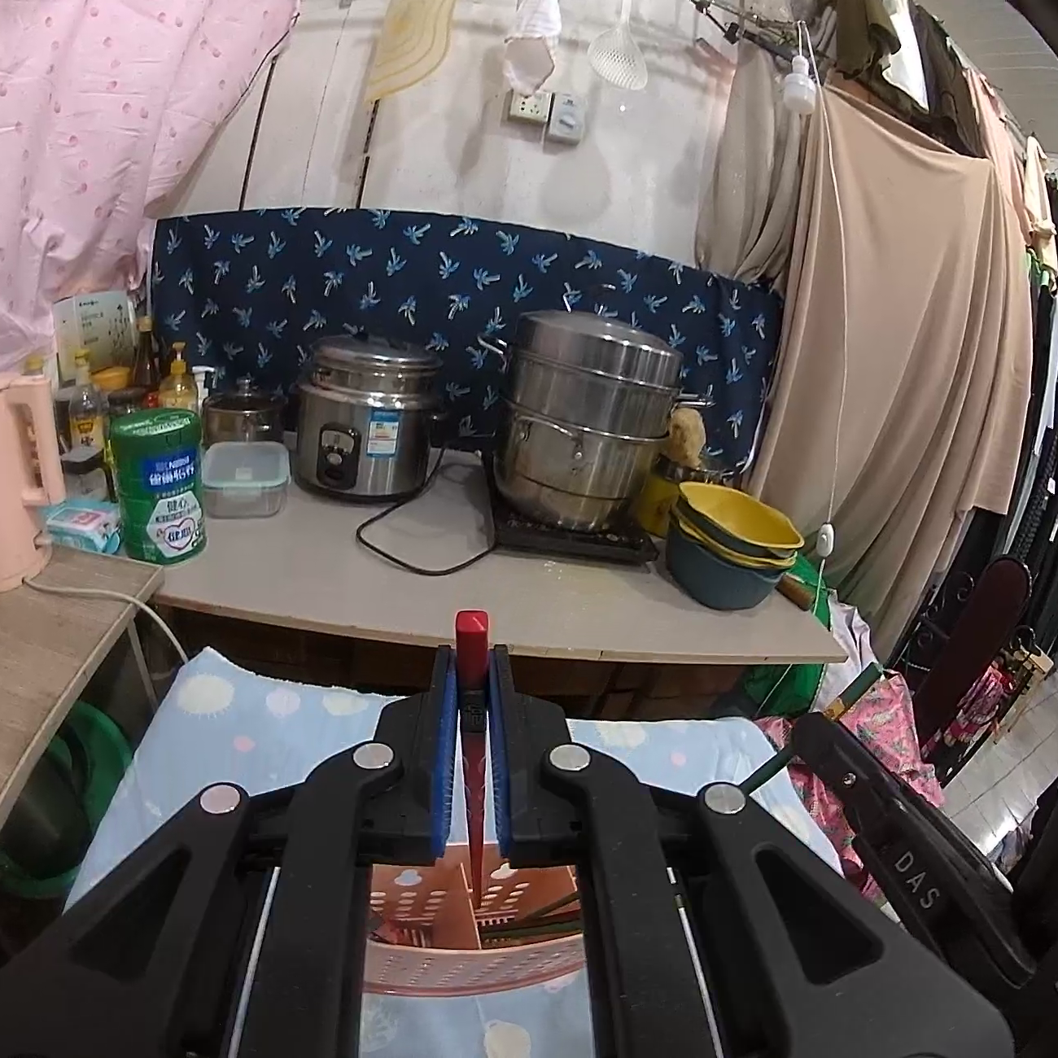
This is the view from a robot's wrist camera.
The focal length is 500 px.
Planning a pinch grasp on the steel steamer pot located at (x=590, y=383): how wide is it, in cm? That'd be about 25.1 cm.
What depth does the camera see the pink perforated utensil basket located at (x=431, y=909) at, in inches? Close to 10.0 in.
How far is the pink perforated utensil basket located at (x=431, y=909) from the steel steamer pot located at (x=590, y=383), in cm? Best guess: 64.4 cm.
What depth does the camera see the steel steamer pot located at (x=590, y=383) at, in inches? Depth: 26.5 in.
